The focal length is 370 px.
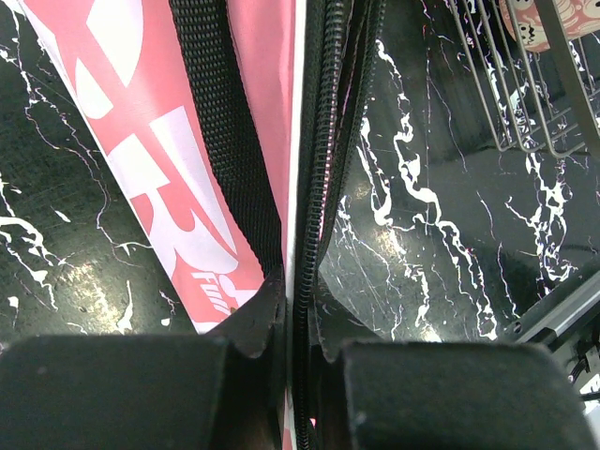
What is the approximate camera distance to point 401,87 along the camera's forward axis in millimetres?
303

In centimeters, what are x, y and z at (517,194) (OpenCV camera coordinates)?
(21.4, -3.4, 36.0)

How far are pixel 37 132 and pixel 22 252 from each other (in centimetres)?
7.4

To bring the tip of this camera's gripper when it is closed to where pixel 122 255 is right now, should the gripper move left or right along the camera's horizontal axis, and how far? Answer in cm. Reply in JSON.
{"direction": "left", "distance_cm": 11.7}

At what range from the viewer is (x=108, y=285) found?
24.0 cm

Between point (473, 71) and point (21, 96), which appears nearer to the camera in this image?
point (21, 96)

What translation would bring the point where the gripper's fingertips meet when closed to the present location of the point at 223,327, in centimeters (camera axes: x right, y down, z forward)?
(-1.6, 0.4, -6.4)

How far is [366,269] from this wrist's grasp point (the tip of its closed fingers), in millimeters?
169

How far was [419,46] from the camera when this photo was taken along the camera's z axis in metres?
0.30

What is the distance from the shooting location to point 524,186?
363 mm

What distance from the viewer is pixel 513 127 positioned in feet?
1.15

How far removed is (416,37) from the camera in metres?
0.30

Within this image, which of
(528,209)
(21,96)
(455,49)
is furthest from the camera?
(528,209)

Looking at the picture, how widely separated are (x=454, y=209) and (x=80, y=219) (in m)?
0.30

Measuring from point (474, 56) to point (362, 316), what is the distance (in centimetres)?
32.6

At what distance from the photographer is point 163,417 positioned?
3.3cm

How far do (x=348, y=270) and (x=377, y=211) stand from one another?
5.5 centimetres

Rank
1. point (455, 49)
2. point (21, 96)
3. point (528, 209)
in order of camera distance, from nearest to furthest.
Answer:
point (21, 96)
point (455, 49)
point (528, 209)

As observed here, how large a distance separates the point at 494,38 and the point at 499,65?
2.4 cm

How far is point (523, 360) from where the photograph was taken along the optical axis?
0.03 metres

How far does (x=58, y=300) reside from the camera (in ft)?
0.76

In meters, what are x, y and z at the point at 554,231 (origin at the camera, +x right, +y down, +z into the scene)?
(0.269, 0.003, 0.385)

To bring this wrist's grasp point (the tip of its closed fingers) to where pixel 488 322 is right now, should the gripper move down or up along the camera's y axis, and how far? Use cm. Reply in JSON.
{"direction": "down", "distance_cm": 7.6}

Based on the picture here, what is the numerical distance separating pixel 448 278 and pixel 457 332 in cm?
5.5

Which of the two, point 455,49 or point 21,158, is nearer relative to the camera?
point 21,158

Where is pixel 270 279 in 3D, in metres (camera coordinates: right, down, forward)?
(-0.010, 0.017, 0.123)

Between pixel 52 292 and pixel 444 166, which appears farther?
pixel 444 166
